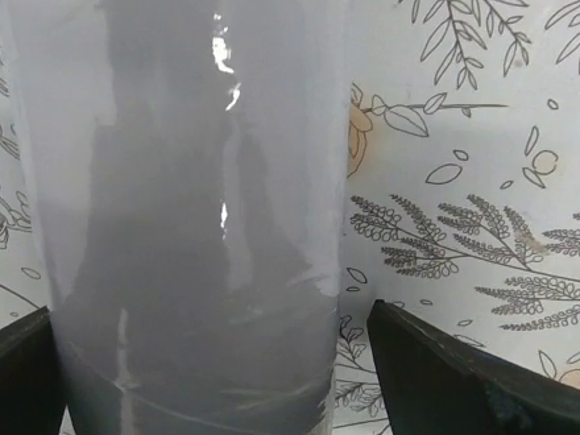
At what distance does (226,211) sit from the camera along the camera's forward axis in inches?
4.27

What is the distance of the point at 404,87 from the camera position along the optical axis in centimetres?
13.3

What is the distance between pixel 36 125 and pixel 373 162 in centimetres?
8.3

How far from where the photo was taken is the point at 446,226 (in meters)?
0.143

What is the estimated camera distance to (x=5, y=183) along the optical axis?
0.505 feet

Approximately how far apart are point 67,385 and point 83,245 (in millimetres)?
41

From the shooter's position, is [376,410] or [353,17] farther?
[376,410]

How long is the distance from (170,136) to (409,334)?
7.0 cm

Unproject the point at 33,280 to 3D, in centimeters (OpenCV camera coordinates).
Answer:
(-8.6, 2.1, 16.5)

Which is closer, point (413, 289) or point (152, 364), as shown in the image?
point (152, 364)

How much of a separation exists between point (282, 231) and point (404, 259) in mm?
46

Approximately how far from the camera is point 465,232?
143mm

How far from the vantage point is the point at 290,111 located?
0.113 m

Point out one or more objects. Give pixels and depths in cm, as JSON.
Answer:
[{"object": "floral cloth", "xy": [505, 128], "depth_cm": 13.4}]

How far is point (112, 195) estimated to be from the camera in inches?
4.12

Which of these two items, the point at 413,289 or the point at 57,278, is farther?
the point at 413,289

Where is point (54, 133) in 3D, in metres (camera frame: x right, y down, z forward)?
(-0.050, -0.018, 0.106)

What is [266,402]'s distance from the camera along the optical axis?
0.121m
